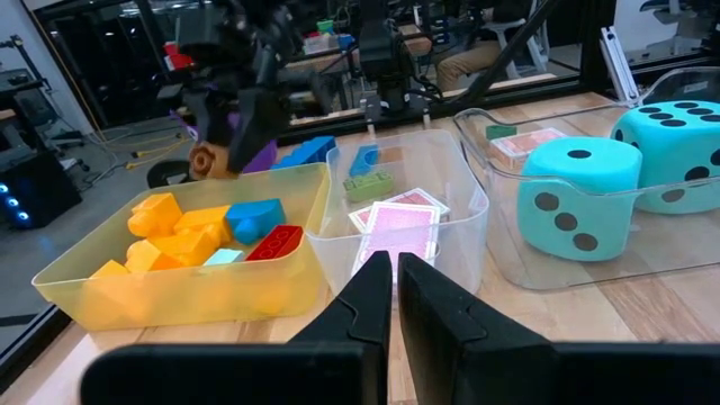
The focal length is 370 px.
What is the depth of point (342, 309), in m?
0.069
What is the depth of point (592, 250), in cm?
27.0
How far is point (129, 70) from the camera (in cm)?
439.1
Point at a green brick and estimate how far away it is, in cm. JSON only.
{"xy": [366, 187], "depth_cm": 47.2}
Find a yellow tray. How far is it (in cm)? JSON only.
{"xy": [253, 290], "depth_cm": 30.2}
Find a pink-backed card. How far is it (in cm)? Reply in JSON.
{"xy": [396, 217], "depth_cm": 34.6}
